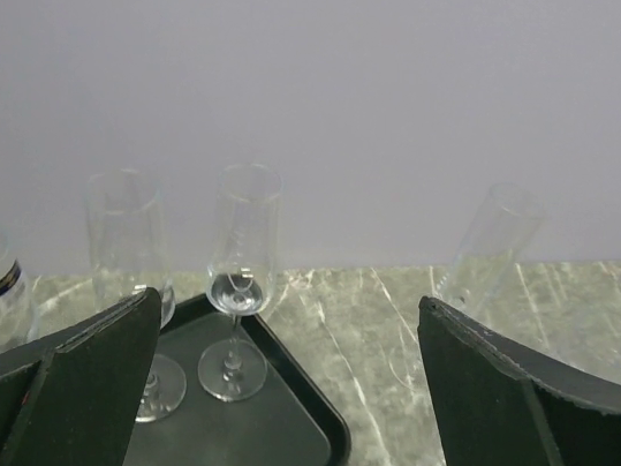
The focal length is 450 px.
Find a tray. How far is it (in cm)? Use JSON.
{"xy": [219, 461], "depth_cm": 40.8}
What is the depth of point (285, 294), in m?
0.569
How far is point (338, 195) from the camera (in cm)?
53.7
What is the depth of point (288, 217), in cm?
54.6
